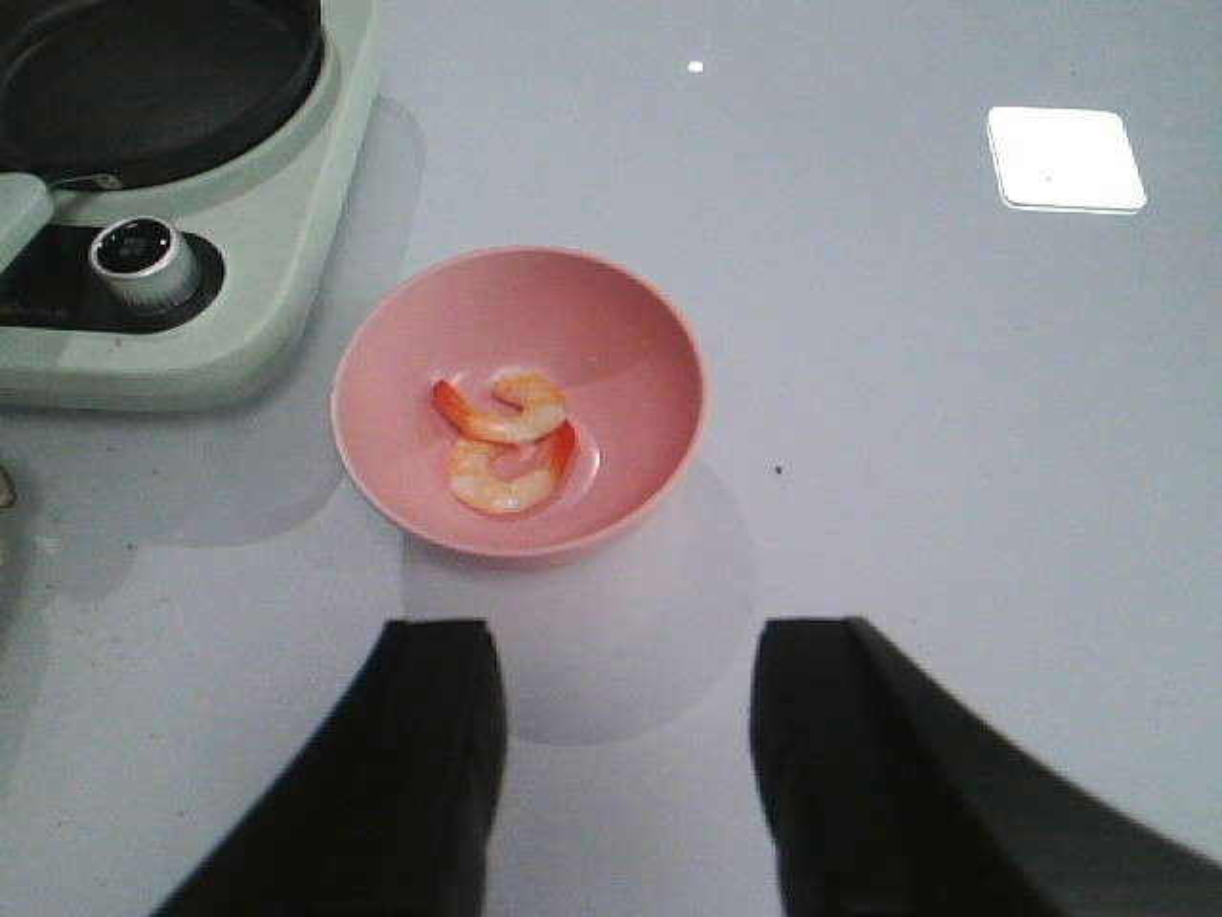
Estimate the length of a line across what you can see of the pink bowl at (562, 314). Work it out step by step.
Real size ≈ 13.2 cm
Opposite edges: (333, 402), (703, 402)
Apparent size = 703 − 333 = 370 px
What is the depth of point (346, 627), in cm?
35.2
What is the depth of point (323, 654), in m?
0.35
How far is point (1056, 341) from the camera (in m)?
0.42
